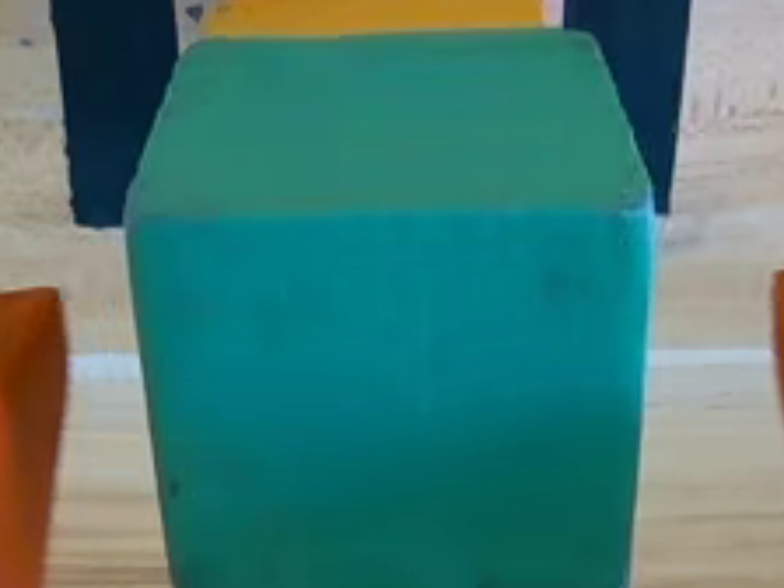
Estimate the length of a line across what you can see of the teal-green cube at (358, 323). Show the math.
Real size ~ 3.9 cm
Endpoints: (138, 323), (645, 323)
Size in pixels = 645 - 138 = 507 px
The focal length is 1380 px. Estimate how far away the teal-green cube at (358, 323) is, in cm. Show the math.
Distance = focal length * real size / size in pixels = 1380 * 3.9 / 507 = 10.6 cm
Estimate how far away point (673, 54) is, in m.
0.221
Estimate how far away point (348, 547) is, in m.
0.118
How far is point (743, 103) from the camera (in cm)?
22.4
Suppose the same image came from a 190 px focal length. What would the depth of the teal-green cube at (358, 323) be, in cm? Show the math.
Distance = focal length * real size / size in pixels = 190 * 3.9 / 507 = 1.5 cm
